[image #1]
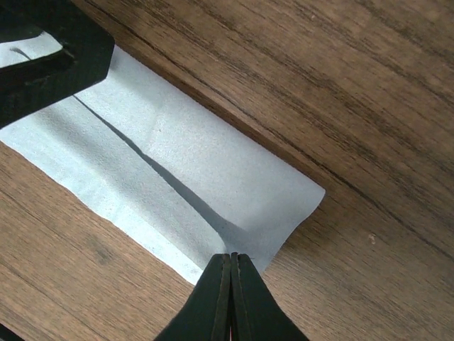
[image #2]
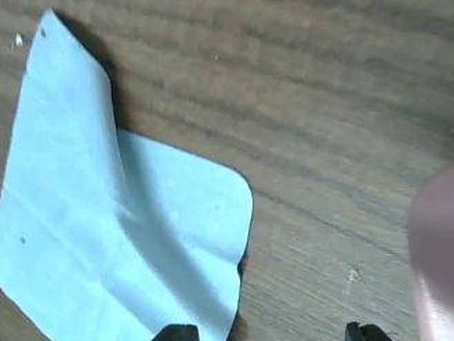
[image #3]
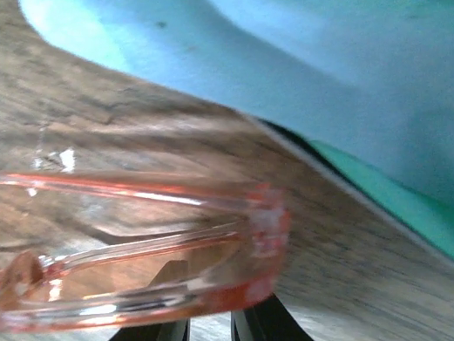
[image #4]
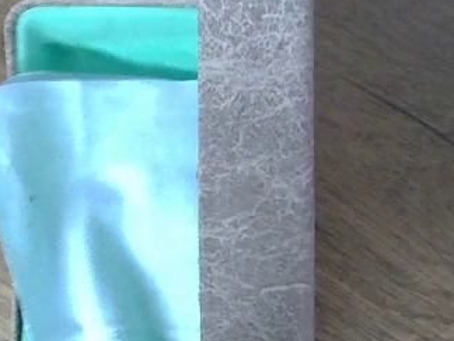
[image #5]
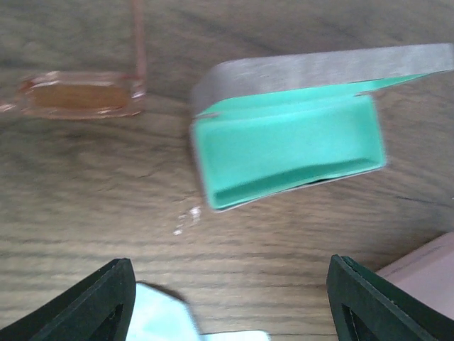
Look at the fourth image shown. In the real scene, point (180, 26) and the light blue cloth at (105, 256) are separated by 0.065 meters, point to point.
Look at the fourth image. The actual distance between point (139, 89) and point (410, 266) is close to 0.092 meters.
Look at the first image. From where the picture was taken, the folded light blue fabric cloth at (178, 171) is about 0.106 meters away.
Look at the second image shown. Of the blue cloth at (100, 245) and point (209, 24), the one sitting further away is the blue cloth at (100, 245).
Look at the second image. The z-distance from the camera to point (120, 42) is 0.191 meters.
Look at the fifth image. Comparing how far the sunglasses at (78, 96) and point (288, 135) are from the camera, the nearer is the sunglasses at (78, 96).
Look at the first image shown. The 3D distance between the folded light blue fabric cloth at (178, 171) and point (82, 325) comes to 0.107 meters.
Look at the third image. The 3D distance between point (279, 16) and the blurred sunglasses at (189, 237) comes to 0.060 meters.
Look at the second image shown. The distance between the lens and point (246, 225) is 0.173 meters.
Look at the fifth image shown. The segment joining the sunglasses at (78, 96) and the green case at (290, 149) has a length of 0.158 meters.
